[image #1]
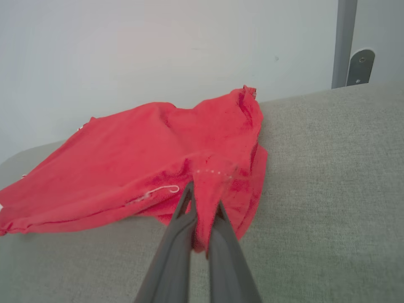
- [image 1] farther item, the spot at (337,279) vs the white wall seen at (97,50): the white wall seen at (97,50)
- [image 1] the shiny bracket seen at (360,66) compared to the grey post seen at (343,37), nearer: the grey post
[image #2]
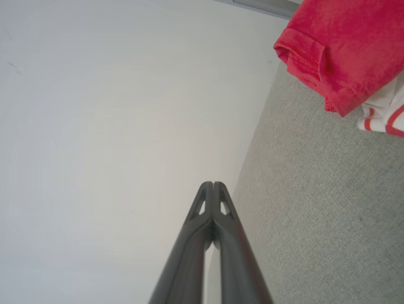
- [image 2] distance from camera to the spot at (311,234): 20 centimetres
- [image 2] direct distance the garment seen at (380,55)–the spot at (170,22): 50 centimetres
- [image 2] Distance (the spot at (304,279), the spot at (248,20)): 55 centimetres
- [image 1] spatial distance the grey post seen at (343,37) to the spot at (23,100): 83 centimetres
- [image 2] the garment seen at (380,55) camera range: 13 centimetres
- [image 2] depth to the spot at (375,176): 14 centimetres
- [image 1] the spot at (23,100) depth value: 60 centimetres
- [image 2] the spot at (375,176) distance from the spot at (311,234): 9 centimetres
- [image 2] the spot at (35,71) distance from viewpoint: 55 centimetres
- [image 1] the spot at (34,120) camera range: 67 centimetres
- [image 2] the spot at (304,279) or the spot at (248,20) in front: the spot at (304,279)
